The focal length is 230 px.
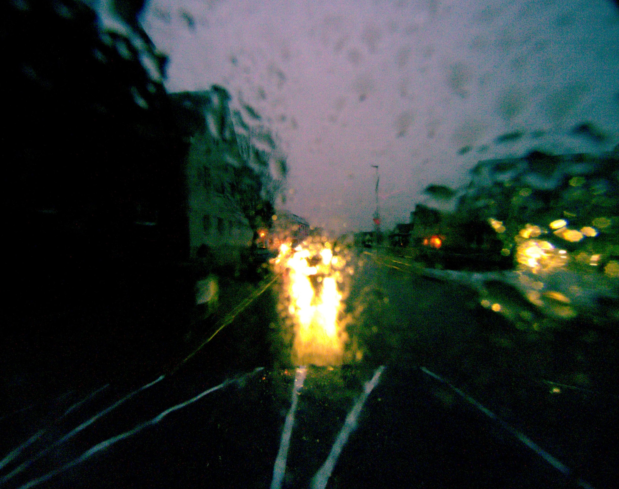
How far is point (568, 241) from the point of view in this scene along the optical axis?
2146 centimetres

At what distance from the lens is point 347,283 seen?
10.0 metres

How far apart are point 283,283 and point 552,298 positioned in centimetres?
882

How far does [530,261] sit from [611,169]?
1474 centimetres

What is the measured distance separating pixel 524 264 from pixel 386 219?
33.8 feet

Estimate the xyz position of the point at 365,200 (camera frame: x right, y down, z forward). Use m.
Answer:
(5.05, -4.00, 21.73)

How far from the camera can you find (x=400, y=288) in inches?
338

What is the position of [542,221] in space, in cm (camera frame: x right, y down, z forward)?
(2278, -228, 2383)

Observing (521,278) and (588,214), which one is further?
(588,214)

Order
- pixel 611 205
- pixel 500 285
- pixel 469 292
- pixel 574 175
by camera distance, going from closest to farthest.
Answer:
1. pixel 469 292
2. pixel 500 285
3. pixel 611 205
4. pixel 574 175

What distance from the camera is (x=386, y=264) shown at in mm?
16721

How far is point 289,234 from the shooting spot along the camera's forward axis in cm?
7502

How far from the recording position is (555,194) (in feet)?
74.6

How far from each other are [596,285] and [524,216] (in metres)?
21.8

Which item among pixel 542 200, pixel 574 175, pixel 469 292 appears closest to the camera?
pixel 469 292

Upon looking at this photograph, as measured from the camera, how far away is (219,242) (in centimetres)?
1567

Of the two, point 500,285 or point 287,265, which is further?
point 287,265

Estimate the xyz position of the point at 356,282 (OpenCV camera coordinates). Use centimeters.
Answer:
(199, 164, 1016)

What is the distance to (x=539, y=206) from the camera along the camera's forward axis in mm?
24271

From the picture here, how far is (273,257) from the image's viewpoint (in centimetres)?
1531

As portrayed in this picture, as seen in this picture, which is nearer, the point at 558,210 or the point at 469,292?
the point at 469,292

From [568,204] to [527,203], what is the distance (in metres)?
4.29

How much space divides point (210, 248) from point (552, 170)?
131ft
